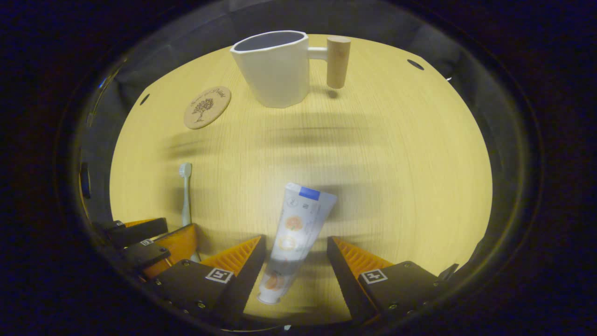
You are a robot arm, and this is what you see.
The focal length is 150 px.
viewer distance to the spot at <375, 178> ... 5 inches.
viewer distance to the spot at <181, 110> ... 7 inches.
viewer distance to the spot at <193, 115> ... 6 inches.
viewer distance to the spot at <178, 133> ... 6 inches.
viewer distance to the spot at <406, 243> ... 5 inches.
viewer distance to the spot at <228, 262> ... 3 inches.
